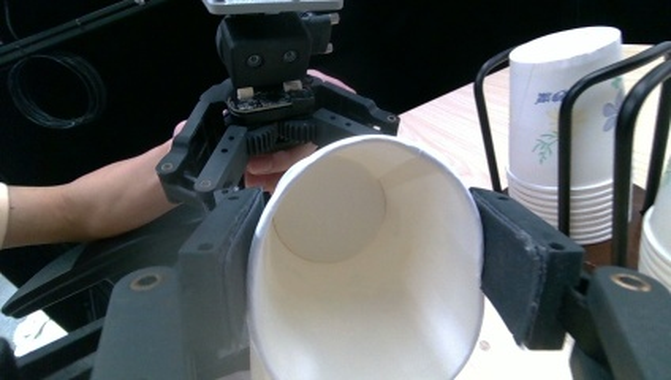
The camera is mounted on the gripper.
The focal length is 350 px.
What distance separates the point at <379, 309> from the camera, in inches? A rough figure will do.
4

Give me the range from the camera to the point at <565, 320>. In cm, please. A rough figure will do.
7

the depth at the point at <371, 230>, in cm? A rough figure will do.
12

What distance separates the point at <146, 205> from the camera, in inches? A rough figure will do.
15

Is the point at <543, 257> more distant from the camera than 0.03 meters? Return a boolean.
True

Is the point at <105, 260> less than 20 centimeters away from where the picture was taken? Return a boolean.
False

